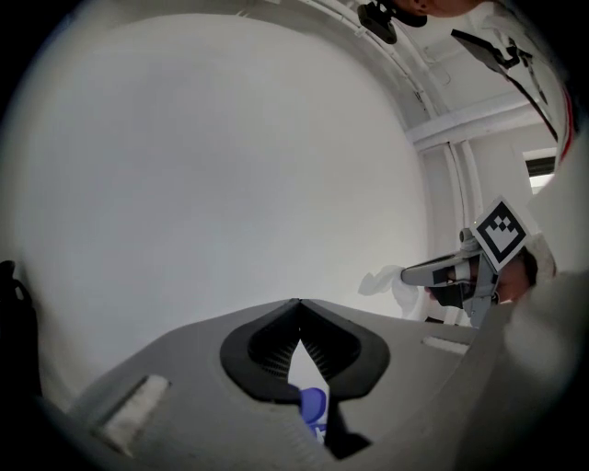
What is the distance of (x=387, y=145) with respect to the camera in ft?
2.300

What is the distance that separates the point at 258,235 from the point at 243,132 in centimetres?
30.0

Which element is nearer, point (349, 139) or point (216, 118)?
point (216, 118)

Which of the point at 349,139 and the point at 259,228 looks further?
the point at 349,139

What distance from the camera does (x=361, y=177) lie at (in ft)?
1.775

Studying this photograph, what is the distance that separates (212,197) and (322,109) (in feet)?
1.860

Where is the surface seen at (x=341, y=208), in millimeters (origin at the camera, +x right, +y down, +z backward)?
(166, -88, -481)

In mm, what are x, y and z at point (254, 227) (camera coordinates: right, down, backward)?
(-105, -13, -347)

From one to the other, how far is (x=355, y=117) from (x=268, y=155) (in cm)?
58.4

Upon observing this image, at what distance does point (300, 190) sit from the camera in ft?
1.340

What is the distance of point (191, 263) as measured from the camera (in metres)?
0.278

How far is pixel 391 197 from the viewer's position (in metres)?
0.660

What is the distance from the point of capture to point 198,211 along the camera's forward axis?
0.944ft

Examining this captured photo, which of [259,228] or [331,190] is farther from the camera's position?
[331,190]

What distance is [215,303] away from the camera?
0.972 feet

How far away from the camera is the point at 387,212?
2.070 ft

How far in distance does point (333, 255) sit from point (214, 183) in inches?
16.19

